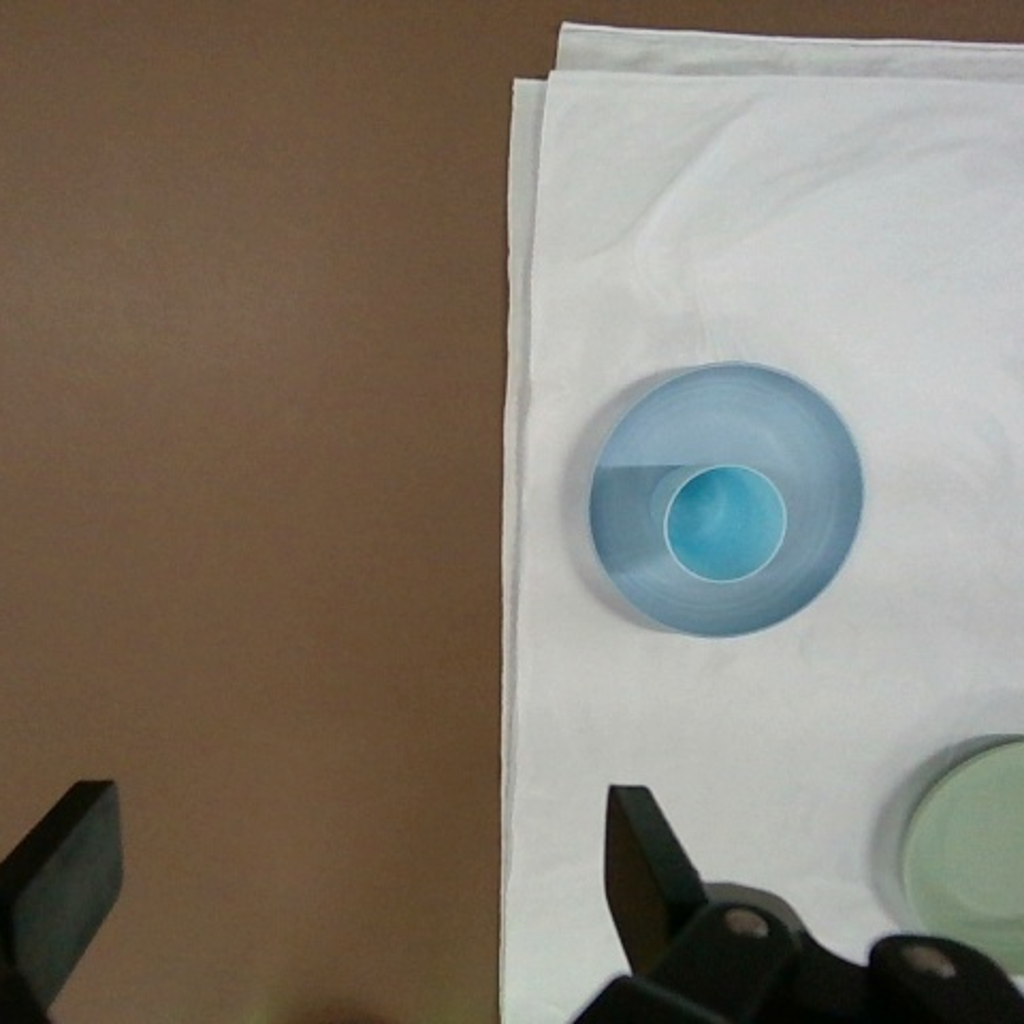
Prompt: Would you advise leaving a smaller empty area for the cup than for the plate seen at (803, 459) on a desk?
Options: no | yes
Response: yes

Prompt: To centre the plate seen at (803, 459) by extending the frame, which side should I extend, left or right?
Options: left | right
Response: right

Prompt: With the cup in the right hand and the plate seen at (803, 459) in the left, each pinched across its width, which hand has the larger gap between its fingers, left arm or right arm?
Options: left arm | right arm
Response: left arm

